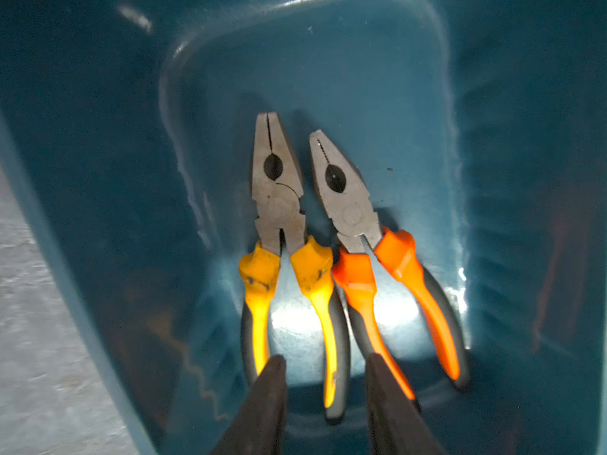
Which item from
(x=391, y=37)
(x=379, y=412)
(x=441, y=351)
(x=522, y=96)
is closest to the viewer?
(x=379, y=412)

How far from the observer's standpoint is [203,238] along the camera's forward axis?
138mm

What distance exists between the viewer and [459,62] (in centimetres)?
11.1

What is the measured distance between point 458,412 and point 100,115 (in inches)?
8.53

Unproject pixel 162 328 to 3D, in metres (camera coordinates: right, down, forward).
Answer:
(-0.057, 0.039, 0.110)

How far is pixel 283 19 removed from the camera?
115mm

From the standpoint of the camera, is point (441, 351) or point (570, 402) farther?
point (441, 351)

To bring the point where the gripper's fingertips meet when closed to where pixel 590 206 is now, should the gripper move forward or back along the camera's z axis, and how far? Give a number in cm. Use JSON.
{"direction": "back", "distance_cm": 2.1}

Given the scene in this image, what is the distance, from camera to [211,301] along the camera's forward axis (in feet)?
0.466

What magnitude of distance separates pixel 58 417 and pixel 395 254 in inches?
8.81

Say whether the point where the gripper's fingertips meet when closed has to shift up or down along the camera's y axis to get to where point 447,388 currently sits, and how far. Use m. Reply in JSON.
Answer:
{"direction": "down", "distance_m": 0.043}

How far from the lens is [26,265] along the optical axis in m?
0.148

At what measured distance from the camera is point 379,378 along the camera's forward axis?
0.227ft

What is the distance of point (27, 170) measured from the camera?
71 millimetres

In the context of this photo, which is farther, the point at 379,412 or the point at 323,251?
the point at 323,251

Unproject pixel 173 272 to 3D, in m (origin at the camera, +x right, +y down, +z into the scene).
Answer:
(-0.058, 0.019, 0.121)

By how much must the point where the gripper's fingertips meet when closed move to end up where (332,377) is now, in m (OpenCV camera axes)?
(0.010, 0.027, 0.043)

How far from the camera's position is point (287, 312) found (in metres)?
0.148

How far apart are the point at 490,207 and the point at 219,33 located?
0.145 m

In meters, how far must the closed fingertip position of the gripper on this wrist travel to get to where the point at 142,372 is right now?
0.064

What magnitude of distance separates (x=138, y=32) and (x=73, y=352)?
0.166 m

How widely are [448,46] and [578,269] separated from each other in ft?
0.335

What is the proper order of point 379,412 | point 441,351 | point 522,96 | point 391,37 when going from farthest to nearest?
point 441,351 > point 391,37 > point 522,96 > point 379,412

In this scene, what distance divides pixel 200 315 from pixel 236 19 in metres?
0.132

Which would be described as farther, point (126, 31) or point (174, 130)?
point (174, 130)

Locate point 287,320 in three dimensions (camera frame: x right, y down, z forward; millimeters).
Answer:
(-9, 50, 149)

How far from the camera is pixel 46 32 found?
77 millimetres
